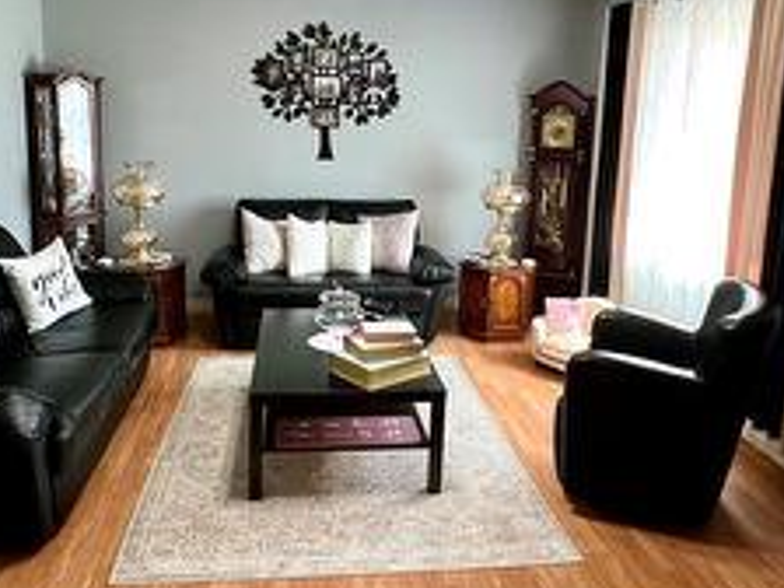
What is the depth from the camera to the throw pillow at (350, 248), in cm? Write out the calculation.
Edges: (364, 220), (364, 277)
Real size parallel to the image plane ≈ 37.1 cm
Size in the image = 277 - 220 = 57 px
Focal length ≈ 710 px
Distance = focal length * real size / size in the image = 710 * 37.1 / 57 = 462.1 cm
